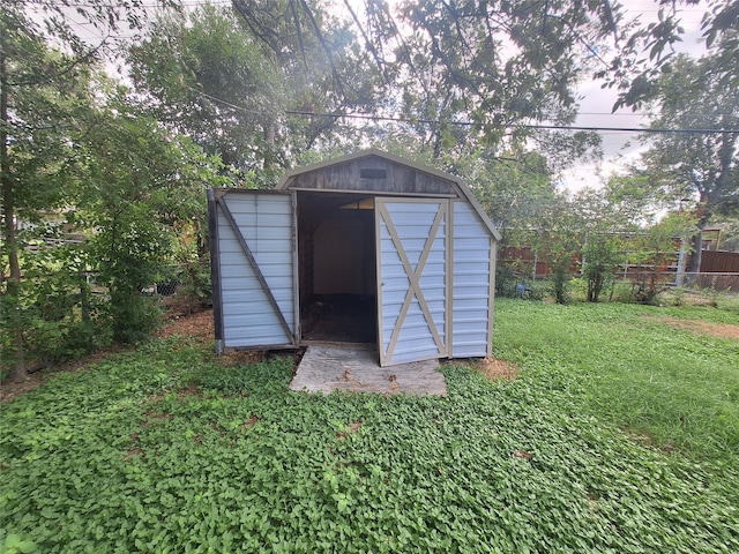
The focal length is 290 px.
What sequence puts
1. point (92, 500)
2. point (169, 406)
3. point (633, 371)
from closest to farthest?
point (92, 500)
point (169, 406)
point (633, 371)

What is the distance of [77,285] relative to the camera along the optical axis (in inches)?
141

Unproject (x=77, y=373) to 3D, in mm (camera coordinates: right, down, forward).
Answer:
(-3365, 1113, 3400)

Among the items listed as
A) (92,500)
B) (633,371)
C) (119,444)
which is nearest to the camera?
(92,500)

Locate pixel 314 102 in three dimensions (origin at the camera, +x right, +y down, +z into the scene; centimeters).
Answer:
(-111, -354, 596)

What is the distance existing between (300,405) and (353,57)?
529 cm

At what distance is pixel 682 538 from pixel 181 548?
2826mm

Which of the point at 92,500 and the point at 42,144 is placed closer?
the point at 92,500

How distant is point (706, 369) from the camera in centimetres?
390

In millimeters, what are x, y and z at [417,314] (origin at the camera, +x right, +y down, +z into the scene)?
(645, 505, 3963)

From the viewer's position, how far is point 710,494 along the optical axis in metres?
2.05

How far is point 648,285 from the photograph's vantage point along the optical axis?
27.2 ft

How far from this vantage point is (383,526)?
1.69m

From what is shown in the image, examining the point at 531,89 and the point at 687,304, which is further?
the point at 687,304

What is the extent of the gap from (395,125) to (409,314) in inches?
365

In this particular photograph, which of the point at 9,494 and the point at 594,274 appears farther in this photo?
the point at 594,274

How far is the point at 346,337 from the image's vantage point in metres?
4.87

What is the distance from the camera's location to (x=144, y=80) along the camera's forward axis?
20.7 ft

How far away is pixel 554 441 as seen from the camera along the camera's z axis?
250 cm

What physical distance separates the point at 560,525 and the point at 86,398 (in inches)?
161

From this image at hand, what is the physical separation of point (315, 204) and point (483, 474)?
5.06 metres

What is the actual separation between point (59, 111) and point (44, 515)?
337 cm

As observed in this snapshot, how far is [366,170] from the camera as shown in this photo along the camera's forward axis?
3.73m
